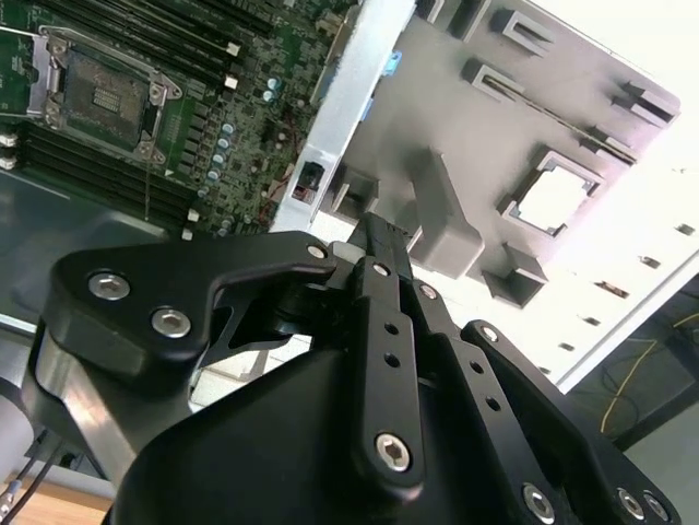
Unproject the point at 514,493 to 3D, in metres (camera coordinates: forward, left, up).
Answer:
(0.065, -0.025, -0.035)

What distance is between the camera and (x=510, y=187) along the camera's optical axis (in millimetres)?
363

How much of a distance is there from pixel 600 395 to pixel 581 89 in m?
1.70

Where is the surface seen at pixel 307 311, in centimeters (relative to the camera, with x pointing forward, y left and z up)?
(11.0, 1.0, -1.3)

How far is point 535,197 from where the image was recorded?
351 mm

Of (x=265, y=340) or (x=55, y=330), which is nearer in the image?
(x=55, y=330)

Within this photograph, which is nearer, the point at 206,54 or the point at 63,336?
the point at 63,336

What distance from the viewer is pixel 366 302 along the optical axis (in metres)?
0.10

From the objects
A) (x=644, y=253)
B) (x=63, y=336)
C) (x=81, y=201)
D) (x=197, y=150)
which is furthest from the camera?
(x=644, y=253)

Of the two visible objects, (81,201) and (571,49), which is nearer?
(571,49)

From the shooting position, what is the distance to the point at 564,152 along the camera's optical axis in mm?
346

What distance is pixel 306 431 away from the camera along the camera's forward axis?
6.8cm

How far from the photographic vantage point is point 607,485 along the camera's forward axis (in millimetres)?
79

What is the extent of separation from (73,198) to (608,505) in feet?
1.35

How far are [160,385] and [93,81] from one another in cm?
32.9

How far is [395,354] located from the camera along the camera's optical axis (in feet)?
0.28

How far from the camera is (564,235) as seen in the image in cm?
38.5

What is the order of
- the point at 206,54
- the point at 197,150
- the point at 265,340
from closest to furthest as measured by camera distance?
1. the point at 265,340
2. the point at 206,54
3. the point at 197,150

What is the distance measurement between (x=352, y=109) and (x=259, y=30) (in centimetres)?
16.5

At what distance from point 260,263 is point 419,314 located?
0.04 meters

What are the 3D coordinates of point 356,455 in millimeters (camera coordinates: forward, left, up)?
(61, -1, -28)

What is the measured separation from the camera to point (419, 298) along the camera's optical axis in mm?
121

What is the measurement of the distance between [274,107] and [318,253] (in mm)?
241
